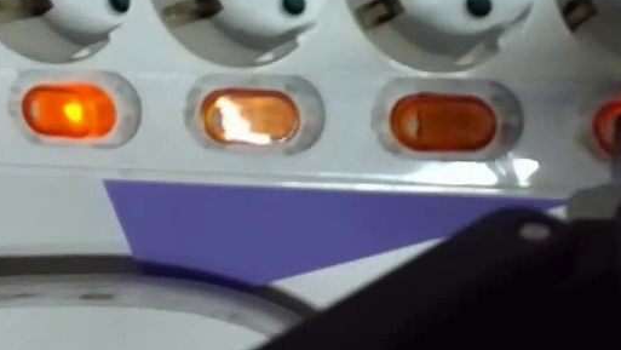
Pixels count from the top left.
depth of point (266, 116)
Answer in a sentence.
Relative to the camera, point (266, 116) sits at a depth of 19.4 centimeters.
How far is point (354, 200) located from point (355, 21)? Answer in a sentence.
A string stretched from point (354, 200) to point (355, 21) would measure 6.6 centimeters.
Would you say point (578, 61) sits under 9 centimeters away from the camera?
no
